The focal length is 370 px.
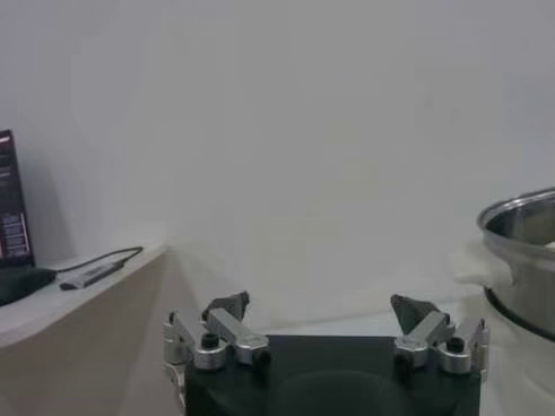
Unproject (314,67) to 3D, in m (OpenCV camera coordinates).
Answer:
(0.066, -0.243, 0.640)

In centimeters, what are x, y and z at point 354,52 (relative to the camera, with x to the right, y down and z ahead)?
(13.2, -26.4, 62.5)

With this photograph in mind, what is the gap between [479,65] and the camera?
1.931 feet

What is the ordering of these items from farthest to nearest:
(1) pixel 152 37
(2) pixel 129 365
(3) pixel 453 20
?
(2) pixel 129 365 > (1) pixel 152 37 > (3) pixel 453 20

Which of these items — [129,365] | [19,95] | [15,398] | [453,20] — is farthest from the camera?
[15,398]

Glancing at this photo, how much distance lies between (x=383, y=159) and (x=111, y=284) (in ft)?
1.551

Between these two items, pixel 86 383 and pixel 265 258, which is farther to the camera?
pixel 86 383

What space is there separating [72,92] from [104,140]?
10.6 cm

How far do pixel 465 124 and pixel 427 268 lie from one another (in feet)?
0.851

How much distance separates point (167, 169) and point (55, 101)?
250 millimetres

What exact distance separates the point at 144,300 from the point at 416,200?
1.868ft

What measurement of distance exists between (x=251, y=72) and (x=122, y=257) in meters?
0.380

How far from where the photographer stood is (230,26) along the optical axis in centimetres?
65.8

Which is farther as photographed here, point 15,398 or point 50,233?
point 15,398

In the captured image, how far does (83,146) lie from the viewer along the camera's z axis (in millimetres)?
741

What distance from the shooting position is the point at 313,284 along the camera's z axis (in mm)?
699

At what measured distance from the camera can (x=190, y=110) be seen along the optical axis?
0.692m

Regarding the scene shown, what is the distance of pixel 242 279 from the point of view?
726 mm

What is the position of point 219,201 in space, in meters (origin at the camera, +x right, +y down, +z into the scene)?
(-0.106, -0.011, 0.708)

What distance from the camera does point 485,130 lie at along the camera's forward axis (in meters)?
0.601

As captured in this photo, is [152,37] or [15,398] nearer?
[152,37]

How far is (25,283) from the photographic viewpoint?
540mm

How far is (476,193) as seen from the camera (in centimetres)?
61.8
